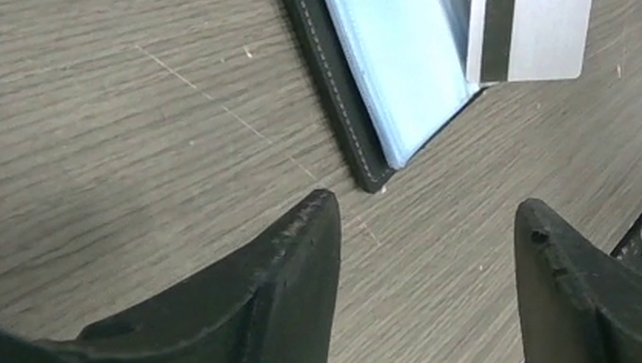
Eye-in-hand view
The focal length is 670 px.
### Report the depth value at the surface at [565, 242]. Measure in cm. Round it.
11

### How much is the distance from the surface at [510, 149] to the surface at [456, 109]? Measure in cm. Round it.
5

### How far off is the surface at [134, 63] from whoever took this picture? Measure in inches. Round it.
7

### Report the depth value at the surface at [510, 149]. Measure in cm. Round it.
30

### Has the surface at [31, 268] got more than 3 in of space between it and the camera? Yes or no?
Yes.

